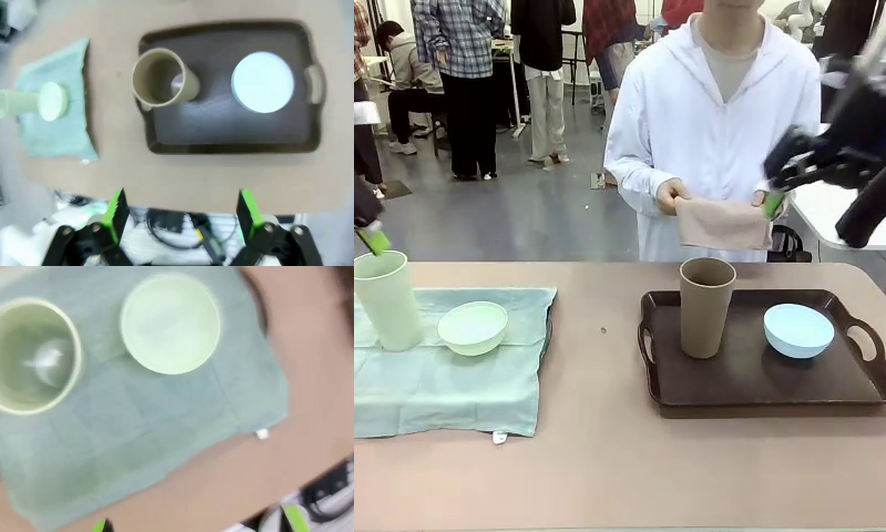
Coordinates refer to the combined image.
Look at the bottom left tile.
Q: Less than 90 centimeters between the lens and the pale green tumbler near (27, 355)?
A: yes
